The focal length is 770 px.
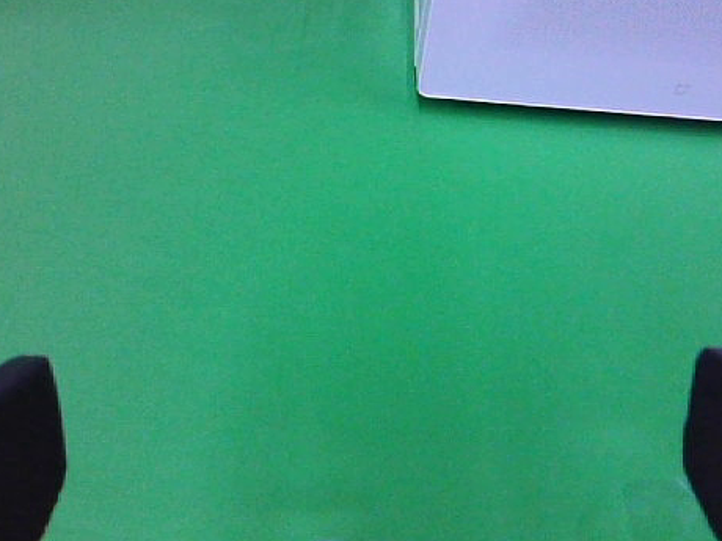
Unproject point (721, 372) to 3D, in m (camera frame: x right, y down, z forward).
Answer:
(0.051, 0.014, 0.112)

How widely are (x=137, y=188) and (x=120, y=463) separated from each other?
0.178 meters

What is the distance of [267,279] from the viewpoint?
1.465 ft

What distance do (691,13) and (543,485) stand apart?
30.5 centimetres

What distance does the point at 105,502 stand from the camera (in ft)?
1.206

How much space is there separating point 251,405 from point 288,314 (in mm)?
57

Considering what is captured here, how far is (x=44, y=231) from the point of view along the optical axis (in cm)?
46.1

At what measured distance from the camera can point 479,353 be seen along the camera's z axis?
1.387ft

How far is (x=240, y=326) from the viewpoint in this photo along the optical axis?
1.399 ft

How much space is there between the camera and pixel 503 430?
397 millimetres

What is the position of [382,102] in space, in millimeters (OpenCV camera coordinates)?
(15, -120, 544)

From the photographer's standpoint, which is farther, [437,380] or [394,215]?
[394,215]

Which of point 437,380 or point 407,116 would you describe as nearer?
point 437,380

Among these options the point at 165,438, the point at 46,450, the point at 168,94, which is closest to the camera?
the point at 46,450

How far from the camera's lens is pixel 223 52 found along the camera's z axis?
57.0cm

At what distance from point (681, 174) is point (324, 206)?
0.242 metres

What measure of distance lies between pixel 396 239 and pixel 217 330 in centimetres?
12.0

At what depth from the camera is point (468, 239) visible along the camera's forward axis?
47.2 cm

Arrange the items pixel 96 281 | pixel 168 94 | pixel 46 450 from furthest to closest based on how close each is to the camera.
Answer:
pixel 168 94
pixel 96 281
pixel 46 450

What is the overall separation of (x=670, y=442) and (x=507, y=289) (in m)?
0.116

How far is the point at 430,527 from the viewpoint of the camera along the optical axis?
1.200 feet

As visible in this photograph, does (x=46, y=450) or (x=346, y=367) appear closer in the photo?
(x=46, y=450)

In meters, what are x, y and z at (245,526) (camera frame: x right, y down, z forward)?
(-0.052, 0.115, 0.363)
